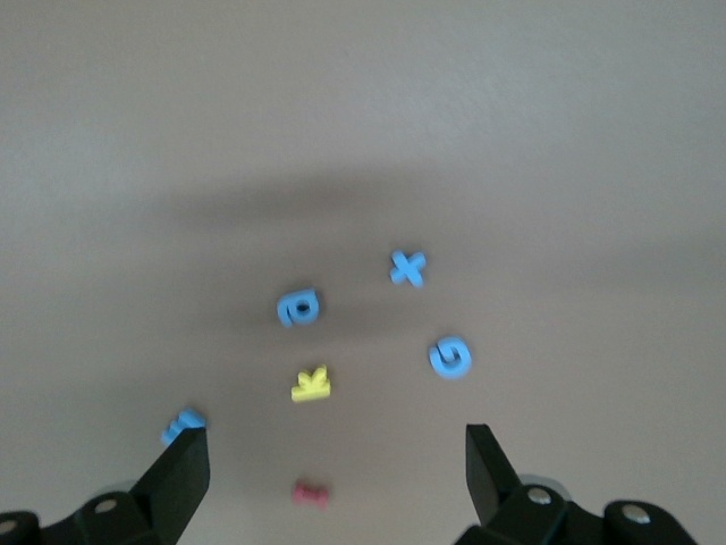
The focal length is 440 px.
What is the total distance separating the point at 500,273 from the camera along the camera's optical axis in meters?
0.338

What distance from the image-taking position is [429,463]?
0.388m

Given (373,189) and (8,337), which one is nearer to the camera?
(373,189)

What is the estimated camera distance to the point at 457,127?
311 millimetres

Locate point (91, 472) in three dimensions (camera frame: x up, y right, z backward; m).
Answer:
(-0.187, -0.259, -0.411)

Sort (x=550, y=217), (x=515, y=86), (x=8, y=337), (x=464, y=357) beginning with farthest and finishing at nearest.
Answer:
1. (x=8, y=337)
2. (x=464, y=357)
3. (x=550, y=217)
4. (x=515, y=86)

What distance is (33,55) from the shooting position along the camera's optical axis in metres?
0.313

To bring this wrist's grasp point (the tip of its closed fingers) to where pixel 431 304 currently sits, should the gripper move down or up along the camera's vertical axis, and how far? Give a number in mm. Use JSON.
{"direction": "up", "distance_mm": 36}

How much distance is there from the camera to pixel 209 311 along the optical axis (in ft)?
1.180

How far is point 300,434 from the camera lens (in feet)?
1.267

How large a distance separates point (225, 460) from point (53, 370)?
0.170 meters

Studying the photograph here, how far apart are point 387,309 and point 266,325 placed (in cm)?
10.0

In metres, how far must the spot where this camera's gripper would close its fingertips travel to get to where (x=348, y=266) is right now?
0.191

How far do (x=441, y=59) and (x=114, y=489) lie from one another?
0.472 metres

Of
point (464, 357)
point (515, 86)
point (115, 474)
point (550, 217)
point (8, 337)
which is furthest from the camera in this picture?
point (115, 474)

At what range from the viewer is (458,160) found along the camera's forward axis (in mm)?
317

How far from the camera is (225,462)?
15.70 inches

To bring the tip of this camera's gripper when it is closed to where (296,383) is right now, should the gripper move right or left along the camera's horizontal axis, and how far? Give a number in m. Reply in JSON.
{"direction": "left", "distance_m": 0.048}

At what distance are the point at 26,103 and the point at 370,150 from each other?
257 millimetres

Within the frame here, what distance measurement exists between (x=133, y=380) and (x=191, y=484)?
289 millimetres

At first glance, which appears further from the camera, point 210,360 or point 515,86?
point 210,360

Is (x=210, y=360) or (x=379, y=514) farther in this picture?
(x=379, y=514)

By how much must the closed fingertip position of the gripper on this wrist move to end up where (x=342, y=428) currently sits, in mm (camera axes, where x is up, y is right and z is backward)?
(-75, -10, -219)

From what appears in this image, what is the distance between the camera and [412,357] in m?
0.361

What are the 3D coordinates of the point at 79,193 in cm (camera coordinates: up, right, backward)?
(6.3, -22.2, -33.9)

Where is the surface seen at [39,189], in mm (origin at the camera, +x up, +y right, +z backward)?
(67, -255, -339)
